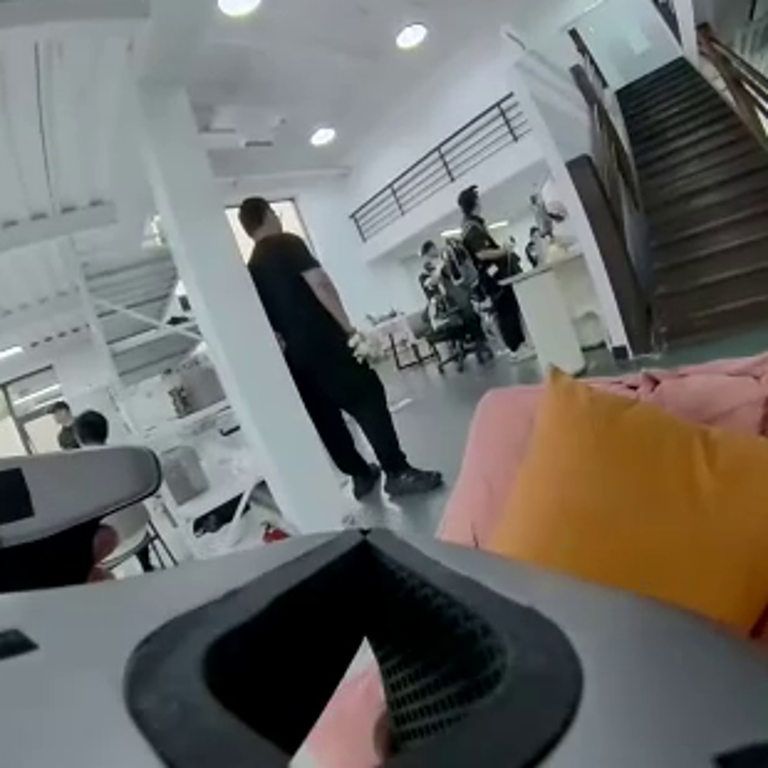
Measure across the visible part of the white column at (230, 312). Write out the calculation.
Real size ~ 28.1 cm
Endpoints: (198, 325), (258, 301)
Size in pixels = sqrt((258 - 198)**2 + (325 - 301)**2) = 65 px
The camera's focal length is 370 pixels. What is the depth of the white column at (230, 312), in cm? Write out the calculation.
Distance = focal length * real size / size in pixels = 370 * 28.1 / 65 = 160.0 cm
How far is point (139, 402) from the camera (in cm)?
167.7
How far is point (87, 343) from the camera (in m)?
4.937
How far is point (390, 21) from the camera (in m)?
4.480
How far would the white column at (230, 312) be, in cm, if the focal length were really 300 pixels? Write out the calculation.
Distance = focal length * real size / size in pixels = 300 * 28.1 / 65 = 129.7 cm
